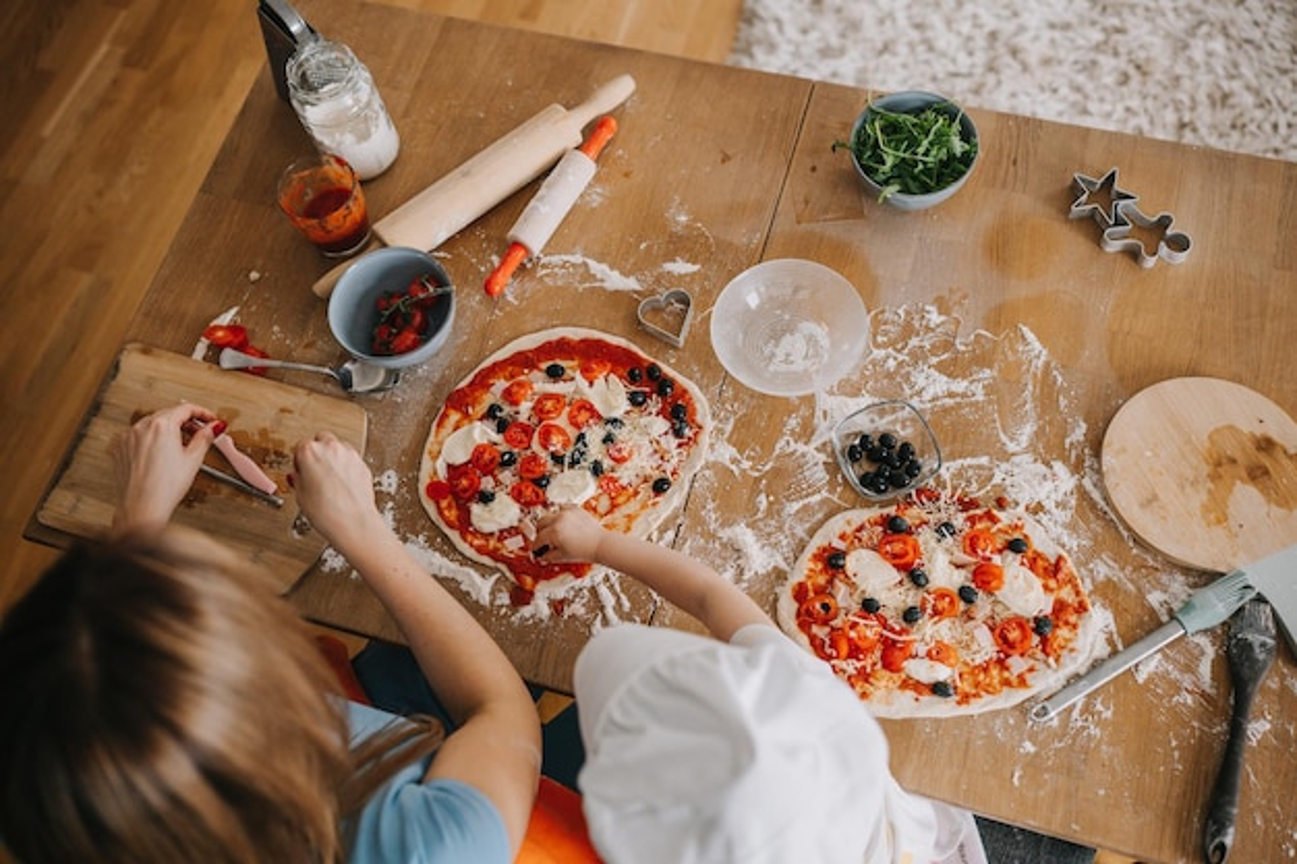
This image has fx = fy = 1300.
**Question:** 0.1 m wide hole, the glass jar of flour pass or not
**Answer:** yes

**Question:** longest dimension the rolling pin at (x=485, y=179)
A rough figure will do. Tell me briefly.
**Answer:** The physical length of the rolling pin at (x=485, y=179) comes to roughly 0.4 m.

**Question:** Can you estimate how long the pizza with toppings at (x=939, y=606) is? A rough figure will do. Tell me briefly.
**Answer:** The physical length of the pizza with toppings at (x=939, y=606) comes to roughly 0.3 m.

**Question:** The white bowl at (x=790, y=328) less wide than 0.4 m?
**Answer:** yes

